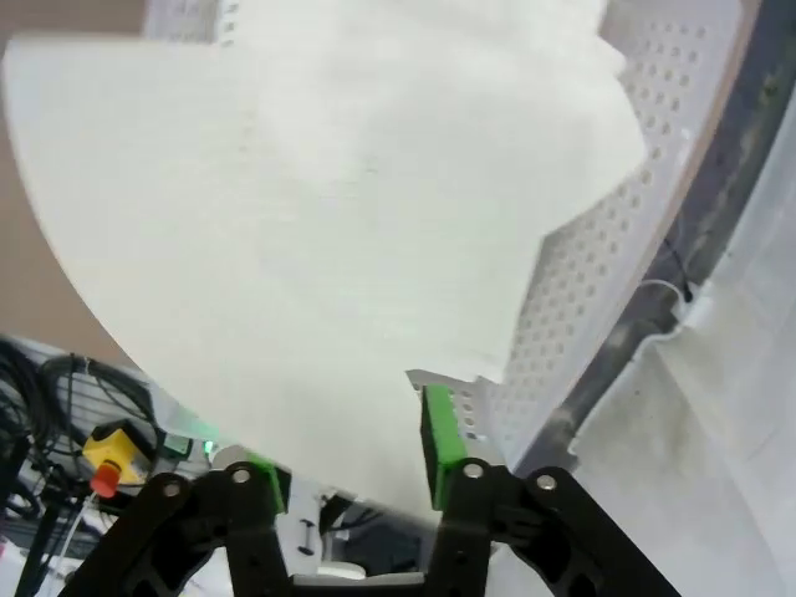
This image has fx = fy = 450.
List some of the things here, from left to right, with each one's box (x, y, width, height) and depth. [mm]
1. red emergency stop button: [90, 460, 31, 39]; 483 mm
2. white perforated plastic basket: [150, 0, 609, 465]; 143 mm

